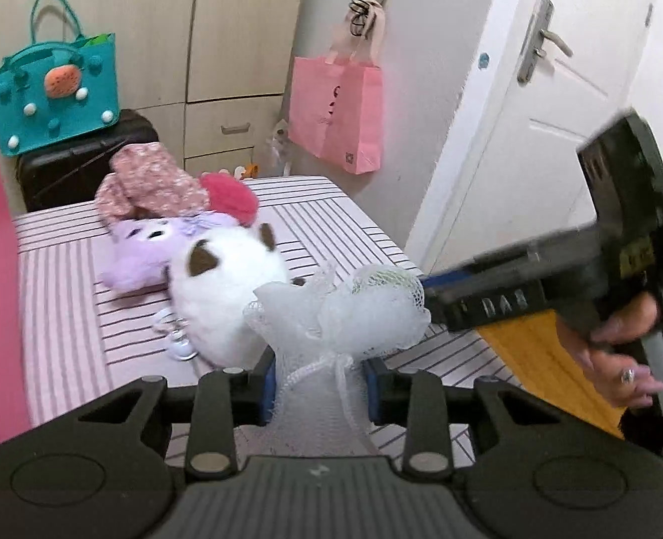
Tell me how far into the scene the surface at 210,223 sits, measured from the camera. In mm, please. 258
need distance the surface at 416,504 to the surface at 32,347
In mm, please. 246
Check whether the distance from the camera to the surface at 522,297 exceeds 60 mm. Write 1 for yes and 0 for no. 1
what depth is the surface at 32,347 at
In mm, please. 180
